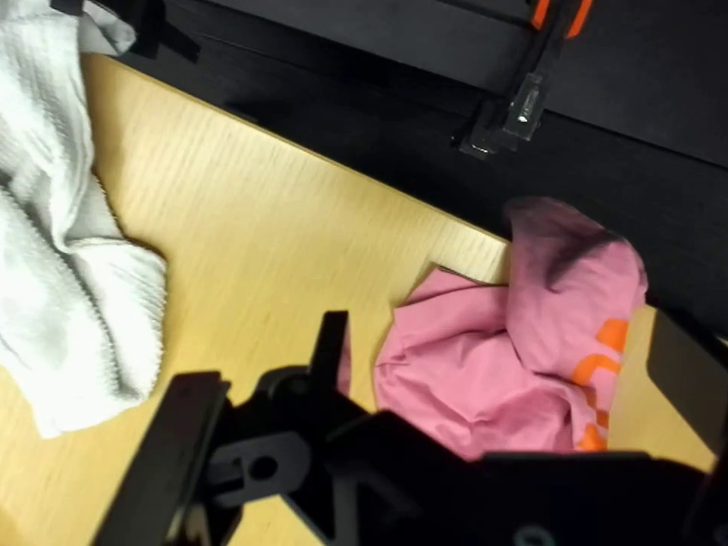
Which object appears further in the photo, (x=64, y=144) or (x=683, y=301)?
(x=683, y=301)

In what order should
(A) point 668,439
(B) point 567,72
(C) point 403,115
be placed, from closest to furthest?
(B) point 567,72 < (A) point 668,439 < (C) point 403,115

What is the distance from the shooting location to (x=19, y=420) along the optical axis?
0.420m

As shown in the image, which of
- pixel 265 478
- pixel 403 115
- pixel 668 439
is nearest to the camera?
pixel 265 478

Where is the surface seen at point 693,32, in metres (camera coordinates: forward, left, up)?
(0.344, -0.212, 0.155)

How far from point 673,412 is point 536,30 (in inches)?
11.88

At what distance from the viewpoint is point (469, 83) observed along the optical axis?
1.183ft

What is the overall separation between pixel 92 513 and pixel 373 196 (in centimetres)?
31.6

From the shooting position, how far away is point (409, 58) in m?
0.360

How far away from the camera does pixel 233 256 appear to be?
0.406 metres

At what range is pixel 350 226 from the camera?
401mm

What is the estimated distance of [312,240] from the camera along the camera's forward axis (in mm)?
403

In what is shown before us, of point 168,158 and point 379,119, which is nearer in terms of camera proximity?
point 168,158

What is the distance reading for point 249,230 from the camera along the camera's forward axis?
40.3 cm

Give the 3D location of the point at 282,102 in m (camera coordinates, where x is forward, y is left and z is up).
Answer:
(1.111, 0.159, 0.335)

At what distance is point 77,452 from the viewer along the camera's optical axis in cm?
42.3

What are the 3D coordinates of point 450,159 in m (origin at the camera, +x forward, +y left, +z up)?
(1.120, -0.177, 0.230)

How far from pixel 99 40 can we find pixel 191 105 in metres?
0.068

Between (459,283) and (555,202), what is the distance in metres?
0.126

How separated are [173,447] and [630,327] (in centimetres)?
38.4

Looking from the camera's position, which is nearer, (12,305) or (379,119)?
(12,305)

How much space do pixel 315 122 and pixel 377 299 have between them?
2.572 ft

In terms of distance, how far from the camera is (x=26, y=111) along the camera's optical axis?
14.31 inches
